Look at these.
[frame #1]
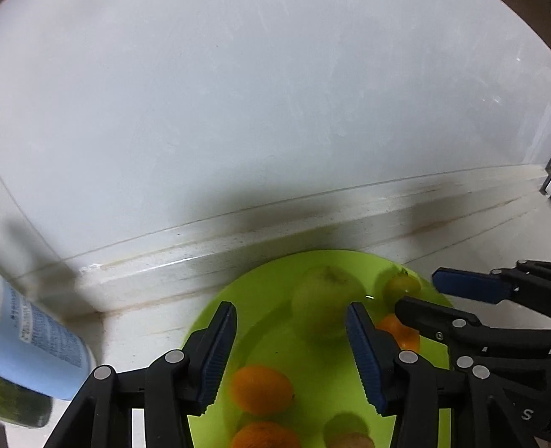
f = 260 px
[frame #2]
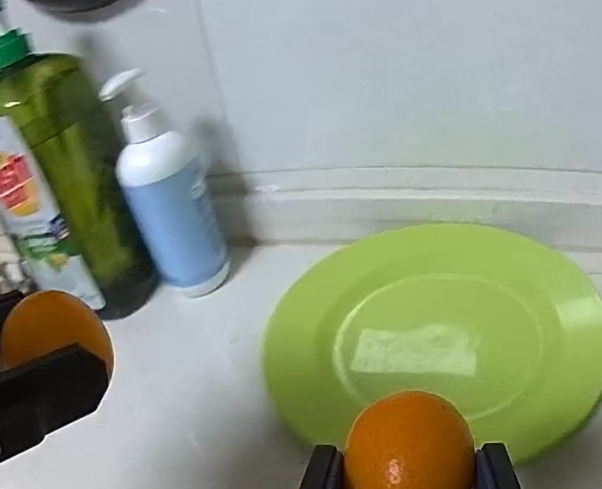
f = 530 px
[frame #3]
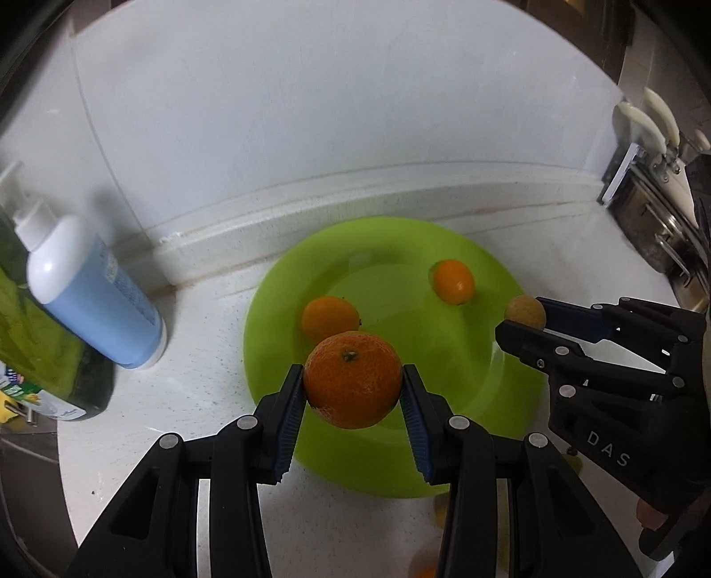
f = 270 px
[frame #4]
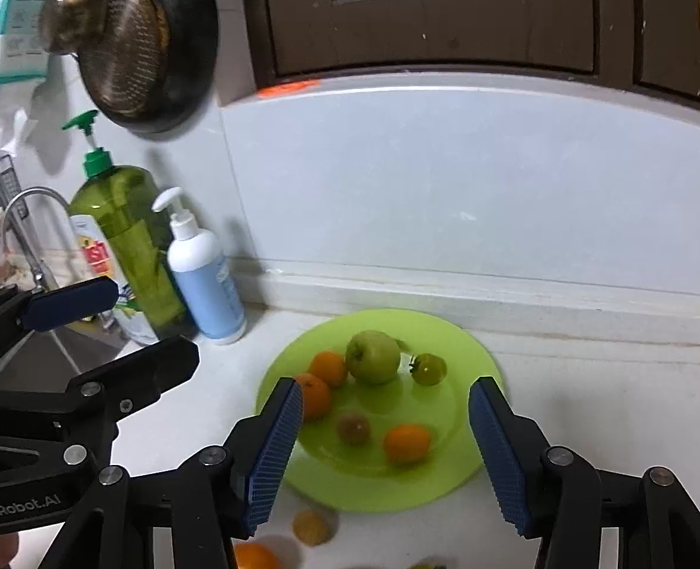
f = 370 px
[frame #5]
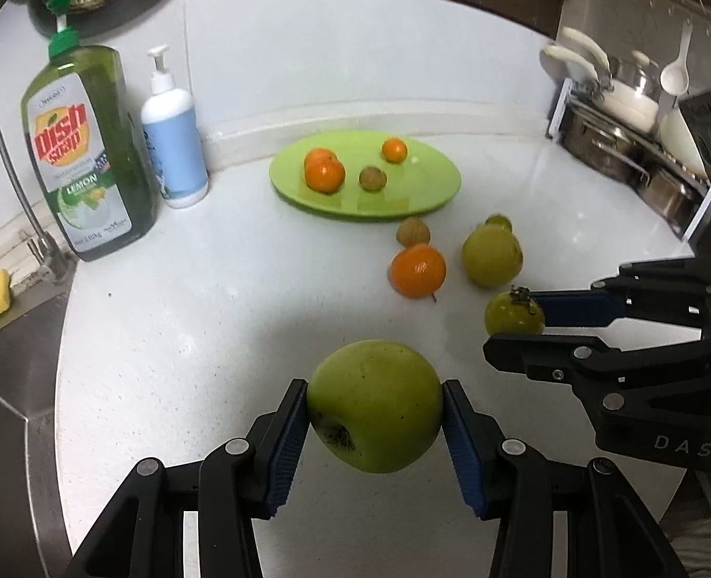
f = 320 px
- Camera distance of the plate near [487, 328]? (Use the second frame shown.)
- 32.3 cm from the camera.
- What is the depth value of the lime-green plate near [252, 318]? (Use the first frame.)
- Estimated at 17.2 cm.
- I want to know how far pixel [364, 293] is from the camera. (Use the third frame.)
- Its depth is about 21.3 cm.
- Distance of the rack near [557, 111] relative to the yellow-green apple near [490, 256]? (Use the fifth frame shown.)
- About 60.1 cm.
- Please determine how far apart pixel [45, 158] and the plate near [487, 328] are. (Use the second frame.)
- Around 33.2 cm, point to point.
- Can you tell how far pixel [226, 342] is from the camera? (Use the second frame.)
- It's about 38.0 cm away.
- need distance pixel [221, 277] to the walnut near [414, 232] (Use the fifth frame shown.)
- Somewhere around 16.6 cm.
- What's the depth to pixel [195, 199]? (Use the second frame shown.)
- Approximately 39.2 cm.
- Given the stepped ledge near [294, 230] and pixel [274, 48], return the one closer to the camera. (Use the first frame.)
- The nearer one is pixel [274, 48].
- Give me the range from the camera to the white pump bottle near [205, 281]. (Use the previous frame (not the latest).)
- It's about 36.1 cm away.
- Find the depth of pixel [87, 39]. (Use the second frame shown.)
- It's roughly 42.3 cm from the lens.
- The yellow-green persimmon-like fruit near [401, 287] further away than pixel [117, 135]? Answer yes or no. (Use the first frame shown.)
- yes
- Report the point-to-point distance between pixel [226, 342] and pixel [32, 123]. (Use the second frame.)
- Around 21.6 cm.
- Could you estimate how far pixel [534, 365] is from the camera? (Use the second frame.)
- 28.6 cm, roughly.
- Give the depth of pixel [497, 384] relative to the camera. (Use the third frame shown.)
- 16.7 cm or so.
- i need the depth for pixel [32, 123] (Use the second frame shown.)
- Its depth is about 33.8 cm.
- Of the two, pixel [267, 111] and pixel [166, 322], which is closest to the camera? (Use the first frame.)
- Going with pixel [267, 111].
